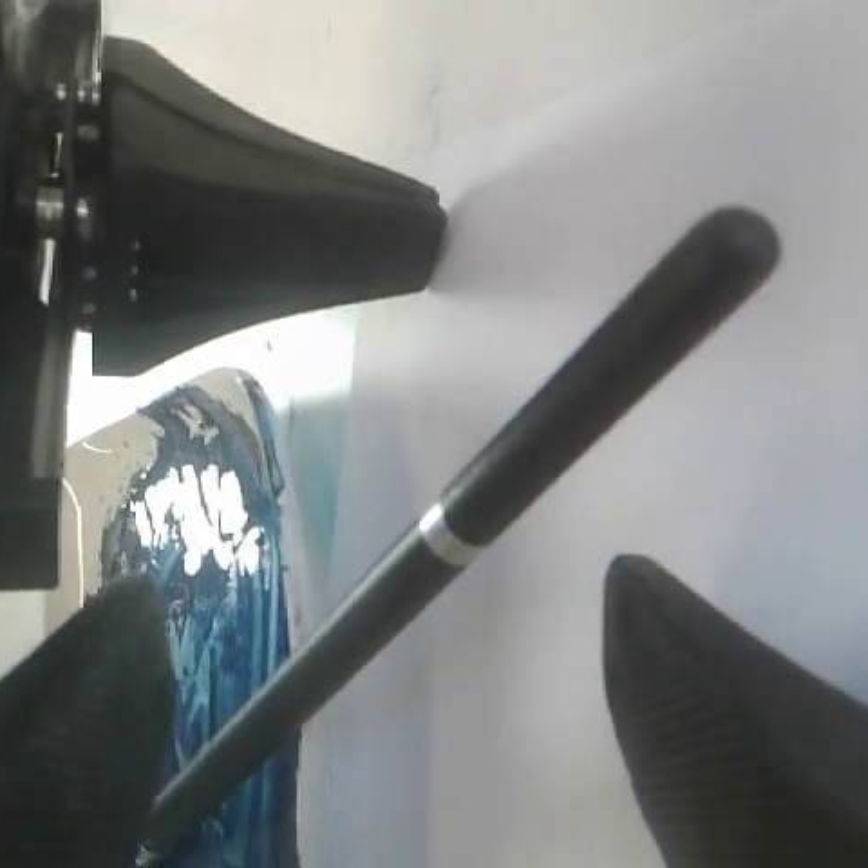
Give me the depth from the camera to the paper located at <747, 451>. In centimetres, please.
12.8 cm

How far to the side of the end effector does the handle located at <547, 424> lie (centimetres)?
Right 2.0 cm

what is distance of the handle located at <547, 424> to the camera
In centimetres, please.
10.7 cm

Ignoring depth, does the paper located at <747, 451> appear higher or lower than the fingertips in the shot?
Higher

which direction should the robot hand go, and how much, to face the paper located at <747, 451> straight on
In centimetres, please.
Right 5.3 cm, up 2.1 cm

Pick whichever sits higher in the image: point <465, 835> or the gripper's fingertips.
The gripper's fingertips

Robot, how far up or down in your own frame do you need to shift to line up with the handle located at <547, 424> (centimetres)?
Up 3.3 cm

